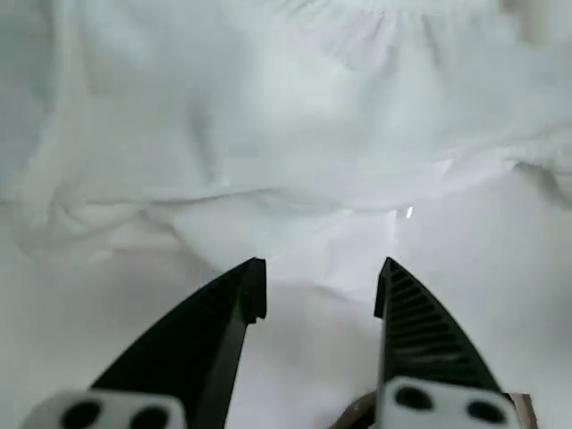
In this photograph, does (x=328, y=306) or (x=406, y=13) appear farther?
(x=328, y=306)

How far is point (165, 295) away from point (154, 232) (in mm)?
40

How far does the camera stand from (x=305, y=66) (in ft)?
0.661

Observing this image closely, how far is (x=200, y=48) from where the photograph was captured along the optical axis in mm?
203

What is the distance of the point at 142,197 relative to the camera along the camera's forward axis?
227 mm

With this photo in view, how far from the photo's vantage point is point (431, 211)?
217mm

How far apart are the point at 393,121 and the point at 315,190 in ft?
0.175

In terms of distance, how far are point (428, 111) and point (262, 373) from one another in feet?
0.597

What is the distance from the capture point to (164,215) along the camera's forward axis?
0.755 ft

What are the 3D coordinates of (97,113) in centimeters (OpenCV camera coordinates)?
(-10.1, -5.4, 21.8)

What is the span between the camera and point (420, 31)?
0.193 meters

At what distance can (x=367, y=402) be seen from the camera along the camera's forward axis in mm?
253

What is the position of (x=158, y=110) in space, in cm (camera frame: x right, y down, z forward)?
(-6.7, -5.5, 21.4)

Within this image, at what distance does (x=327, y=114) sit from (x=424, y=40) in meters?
0.057

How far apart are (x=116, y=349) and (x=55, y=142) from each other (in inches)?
5.21

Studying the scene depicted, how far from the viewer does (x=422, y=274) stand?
0.228m

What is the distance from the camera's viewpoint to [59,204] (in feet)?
0.757

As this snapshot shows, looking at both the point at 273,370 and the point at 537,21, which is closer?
the point at 537,21

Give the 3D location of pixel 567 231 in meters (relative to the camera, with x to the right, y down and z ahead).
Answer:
(0.149, 0.009, 0.215)

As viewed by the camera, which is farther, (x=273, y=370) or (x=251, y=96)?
(x=273, y=370)

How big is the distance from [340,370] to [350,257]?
2.96 inches
